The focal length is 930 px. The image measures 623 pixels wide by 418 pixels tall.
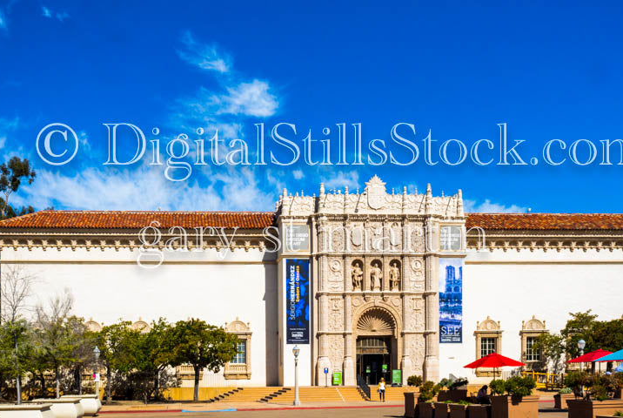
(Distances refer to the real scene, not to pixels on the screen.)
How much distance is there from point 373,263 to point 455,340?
699cm

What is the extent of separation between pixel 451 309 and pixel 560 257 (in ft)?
27.3

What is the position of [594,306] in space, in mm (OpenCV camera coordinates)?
(18231, 6311, 59262)

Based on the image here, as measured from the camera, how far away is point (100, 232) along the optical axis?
57326 millimetres

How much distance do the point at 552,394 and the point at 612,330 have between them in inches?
240

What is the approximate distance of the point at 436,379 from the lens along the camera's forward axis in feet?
186

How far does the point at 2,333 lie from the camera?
131 feet

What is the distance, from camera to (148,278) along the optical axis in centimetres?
5758

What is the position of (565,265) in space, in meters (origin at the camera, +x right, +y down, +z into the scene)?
(16.45, 3.65, 59.75)

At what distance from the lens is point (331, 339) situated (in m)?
57.0

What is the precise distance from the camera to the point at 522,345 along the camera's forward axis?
58623 mm

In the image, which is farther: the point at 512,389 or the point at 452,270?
the point at 452,270

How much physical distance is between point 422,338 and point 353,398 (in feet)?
23.6

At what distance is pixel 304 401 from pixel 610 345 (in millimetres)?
18295

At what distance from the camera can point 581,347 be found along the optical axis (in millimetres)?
38994

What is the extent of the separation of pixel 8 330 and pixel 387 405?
18426 mm

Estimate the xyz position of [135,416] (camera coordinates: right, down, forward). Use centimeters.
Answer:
(-731, 863, 3923)

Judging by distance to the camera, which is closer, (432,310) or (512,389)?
(512,389)

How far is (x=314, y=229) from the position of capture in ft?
189

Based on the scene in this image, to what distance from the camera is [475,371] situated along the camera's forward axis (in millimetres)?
58138
